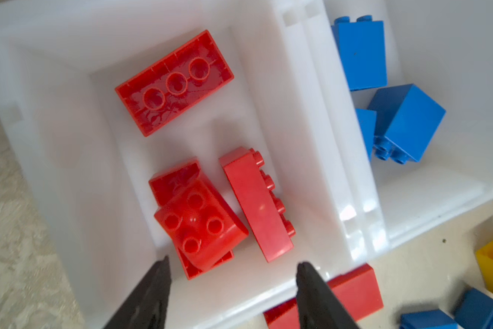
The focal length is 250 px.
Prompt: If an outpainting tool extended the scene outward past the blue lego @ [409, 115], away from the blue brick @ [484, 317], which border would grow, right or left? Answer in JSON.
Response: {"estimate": "left"}

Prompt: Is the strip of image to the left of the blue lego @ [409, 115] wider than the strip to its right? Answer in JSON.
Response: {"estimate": "yes"}

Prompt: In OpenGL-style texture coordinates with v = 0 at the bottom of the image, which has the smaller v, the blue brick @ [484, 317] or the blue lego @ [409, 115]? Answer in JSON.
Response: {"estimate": "the blue brick"}

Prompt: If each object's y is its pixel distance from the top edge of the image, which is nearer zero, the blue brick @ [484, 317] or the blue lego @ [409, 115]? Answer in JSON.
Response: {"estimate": "the blue lego"}

